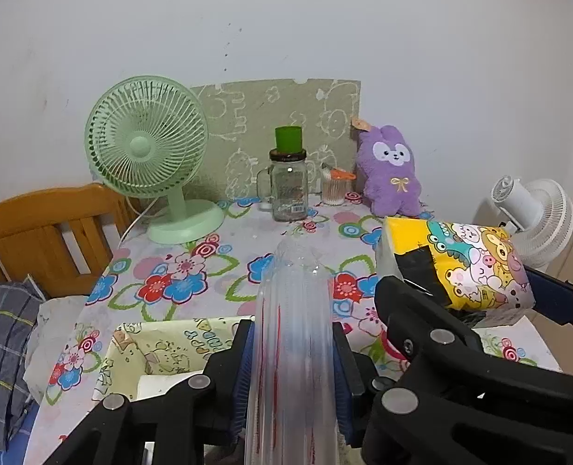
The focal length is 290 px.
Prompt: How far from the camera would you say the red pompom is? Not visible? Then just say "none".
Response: none

Prompt: I'd like to know which is nearer the camera: the surface at (352,441) or the purple plush. Not visible? Then just say "none".
Response: The surface at (352,441)

Prompt: Point to a green lid. Not visible? Then just say "none".
Response: (289,140)

Prompt: Is there a green desk fan in view?
Response: Yep

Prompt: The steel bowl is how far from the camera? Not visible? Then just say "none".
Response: none

